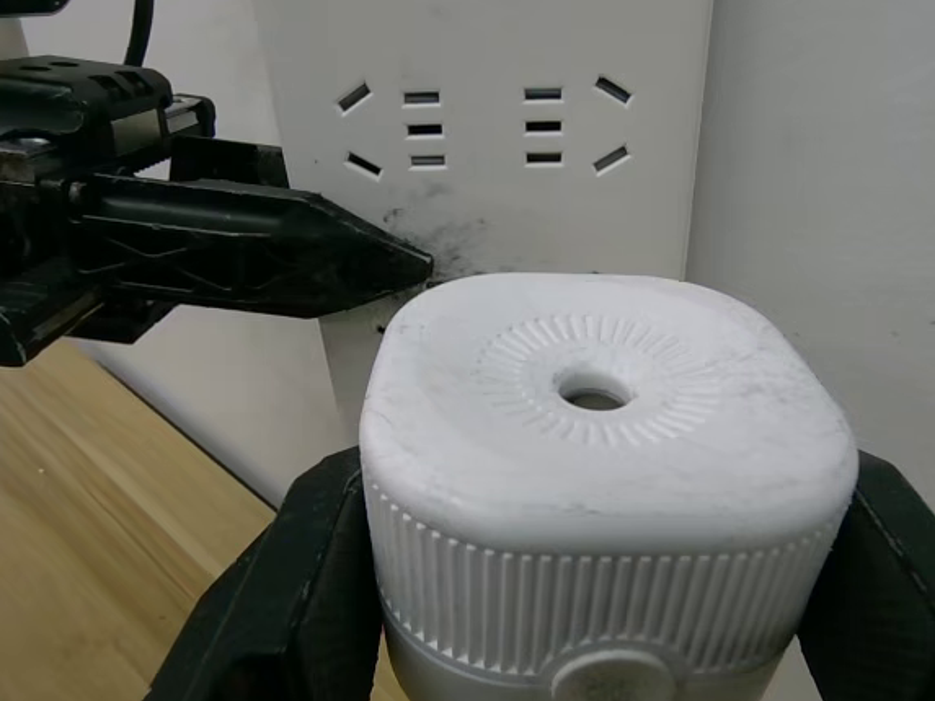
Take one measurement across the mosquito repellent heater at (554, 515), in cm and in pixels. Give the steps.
True size ≈ 5.1 cm
Edges: (367, 515), (844, 515)
Size in pixels = 844 - 367 = 477 px
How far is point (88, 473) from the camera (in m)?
0.428
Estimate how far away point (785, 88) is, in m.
0.146
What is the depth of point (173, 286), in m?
0.133
